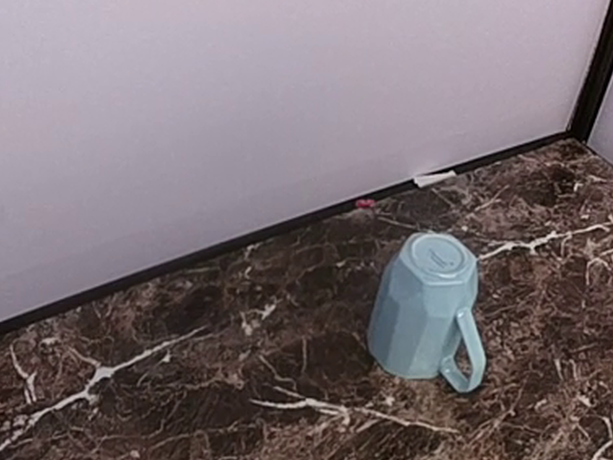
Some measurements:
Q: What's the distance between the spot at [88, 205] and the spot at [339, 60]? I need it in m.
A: 0.279 m
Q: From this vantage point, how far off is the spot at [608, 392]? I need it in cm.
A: 45.2 cm
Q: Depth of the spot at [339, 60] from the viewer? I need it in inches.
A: 21.3 in
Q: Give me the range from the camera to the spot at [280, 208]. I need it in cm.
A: 62.3 cm
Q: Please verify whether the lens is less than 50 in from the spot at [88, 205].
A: Yes
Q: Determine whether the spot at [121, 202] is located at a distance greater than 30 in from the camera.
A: No
